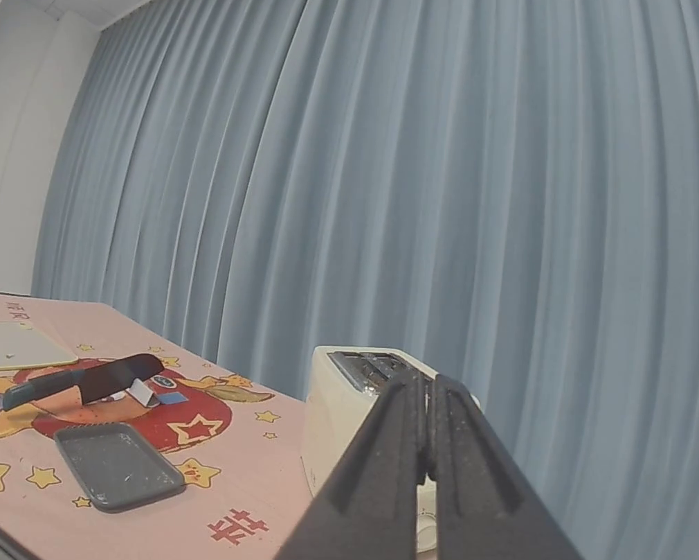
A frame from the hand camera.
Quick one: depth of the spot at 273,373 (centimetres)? ~135.4 centimetres.
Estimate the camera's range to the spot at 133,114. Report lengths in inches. ~86.6 inches.
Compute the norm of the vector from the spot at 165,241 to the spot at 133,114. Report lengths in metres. ~1.150 metres.
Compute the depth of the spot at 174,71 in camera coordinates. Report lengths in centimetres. ~197.8 centimetres.
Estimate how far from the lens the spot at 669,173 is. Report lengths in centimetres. ~69.5 centimetres.
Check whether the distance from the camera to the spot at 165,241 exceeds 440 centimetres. No.
